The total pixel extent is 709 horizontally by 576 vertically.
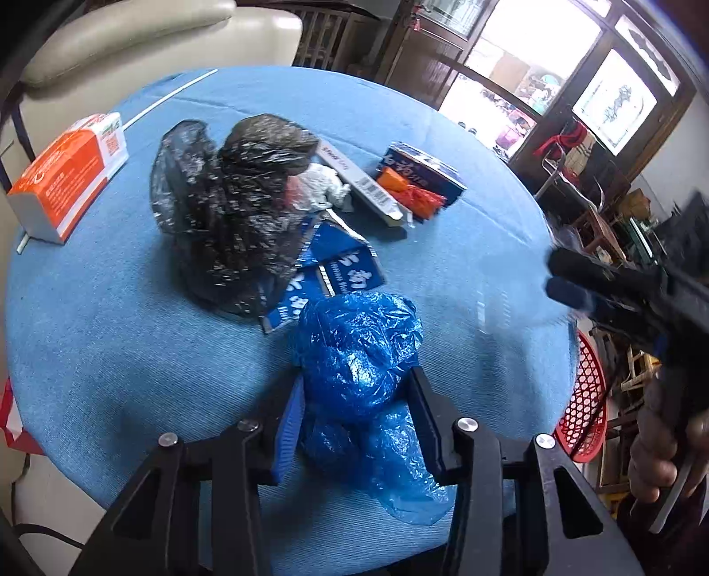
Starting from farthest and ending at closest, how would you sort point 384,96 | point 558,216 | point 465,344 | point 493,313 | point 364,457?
1. point 558,216
2. point 384,96
3. point 493,313
4. point 465,344
5. point 364,457

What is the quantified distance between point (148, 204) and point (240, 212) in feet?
0.489

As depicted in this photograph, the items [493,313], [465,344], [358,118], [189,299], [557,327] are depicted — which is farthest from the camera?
[358,118]

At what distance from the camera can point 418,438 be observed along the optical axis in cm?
8.7

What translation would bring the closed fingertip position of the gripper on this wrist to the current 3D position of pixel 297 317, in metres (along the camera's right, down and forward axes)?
(-0.037, -0.026, 0.047)

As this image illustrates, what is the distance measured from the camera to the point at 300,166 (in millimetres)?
144

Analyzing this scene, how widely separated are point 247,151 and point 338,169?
0.109 metres

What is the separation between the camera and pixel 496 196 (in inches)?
14.77

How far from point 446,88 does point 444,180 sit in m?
2.489

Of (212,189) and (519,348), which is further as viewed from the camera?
(519,348)

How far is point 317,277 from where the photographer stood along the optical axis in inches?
7.48

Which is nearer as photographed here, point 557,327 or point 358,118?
point 557,327

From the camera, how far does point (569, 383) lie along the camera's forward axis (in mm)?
230

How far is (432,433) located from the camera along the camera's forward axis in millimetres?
76

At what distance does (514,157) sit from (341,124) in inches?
102.58

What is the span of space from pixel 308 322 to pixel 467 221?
265mm

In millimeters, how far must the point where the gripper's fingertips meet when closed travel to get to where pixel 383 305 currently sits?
37

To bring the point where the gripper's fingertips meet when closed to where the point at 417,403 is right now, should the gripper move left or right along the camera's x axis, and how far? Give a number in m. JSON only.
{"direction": "right", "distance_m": 0.024}

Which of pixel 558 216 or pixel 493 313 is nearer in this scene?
pixel 493 313

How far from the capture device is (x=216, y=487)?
49 millimetres

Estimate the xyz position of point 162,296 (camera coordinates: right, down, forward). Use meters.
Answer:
(-0.133, -0.005, 0.155)

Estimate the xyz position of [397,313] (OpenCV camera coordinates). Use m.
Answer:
(0.020, 0.004, 0.124)

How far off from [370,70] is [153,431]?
2016 millimetres

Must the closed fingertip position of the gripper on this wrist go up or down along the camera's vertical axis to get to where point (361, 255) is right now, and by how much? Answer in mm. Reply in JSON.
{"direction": "up", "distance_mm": 68}

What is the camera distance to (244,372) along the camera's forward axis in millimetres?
151

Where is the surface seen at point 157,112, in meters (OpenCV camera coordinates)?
(-0.310, -0.303, 0.261)

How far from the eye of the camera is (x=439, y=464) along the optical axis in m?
0.065
